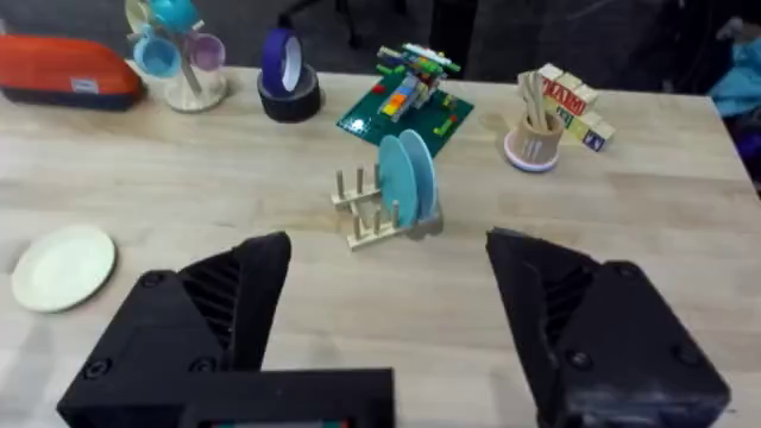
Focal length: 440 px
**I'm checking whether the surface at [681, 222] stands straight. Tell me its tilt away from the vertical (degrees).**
approximately 90 deg

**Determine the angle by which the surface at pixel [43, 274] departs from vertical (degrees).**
approximately 88 deg

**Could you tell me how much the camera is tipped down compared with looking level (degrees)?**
approximately 58 deg

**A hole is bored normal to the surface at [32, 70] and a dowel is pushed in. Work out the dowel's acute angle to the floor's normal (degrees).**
approximately 75 deg

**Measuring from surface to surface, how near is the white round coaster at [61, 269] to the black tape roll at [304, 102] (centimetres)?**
approximately 27.3 centimeters

